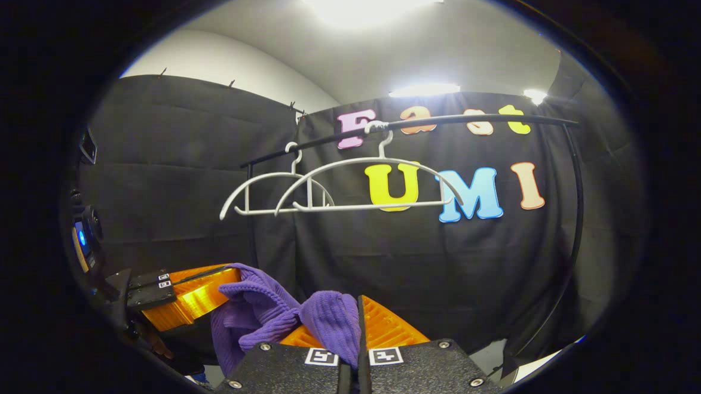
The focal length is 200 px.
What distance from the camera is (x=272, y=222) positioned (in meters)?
1.080

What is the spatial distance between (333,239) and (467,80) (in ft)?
9.443

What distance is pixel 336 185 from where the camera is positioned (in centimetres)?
115.9

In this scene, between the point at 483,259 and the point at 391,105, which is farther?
the point at 391,105

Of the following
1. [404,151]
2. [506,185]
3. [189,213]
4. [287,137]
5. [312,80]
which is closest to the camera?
[189,213]

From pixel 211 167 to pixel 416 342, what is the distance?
1.067m

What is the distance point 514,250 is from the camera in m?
0.661

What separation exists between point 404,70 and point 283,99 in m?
1.580

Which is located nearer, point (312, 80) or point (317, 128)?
point (317, 128)

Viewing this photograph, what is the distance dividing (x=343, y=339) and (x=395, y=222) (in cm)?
91.8

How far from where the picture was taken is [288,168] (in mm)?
1272

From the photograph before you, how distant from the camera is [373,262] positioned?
0.938m

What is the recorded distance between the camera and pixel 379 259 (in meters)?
0.931

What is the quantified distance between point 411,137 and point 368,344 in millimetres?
1155

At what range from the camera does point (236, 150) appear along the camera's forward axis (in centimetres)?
92.9

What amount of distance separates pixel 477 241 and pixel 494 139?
663 mm

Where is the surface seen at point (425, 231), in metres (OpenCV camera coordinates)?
(0.372, 0.194, 0.889)

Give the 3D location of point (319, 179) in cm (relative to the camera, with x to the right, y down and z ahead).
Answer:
(-19.8, -12.9, 121.0)

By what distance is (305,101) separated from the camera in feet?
7.171

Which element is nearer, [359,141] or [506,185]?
[506,185]

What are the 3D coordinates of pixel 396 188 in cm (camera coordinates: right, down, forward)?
(25.3, -5.6, 103.4)

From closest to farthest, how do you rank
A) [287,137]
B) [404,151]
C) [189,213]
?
[189,213] < [404,151] < [287,137]

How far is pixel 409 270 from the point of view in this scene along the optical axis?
2.836 feet
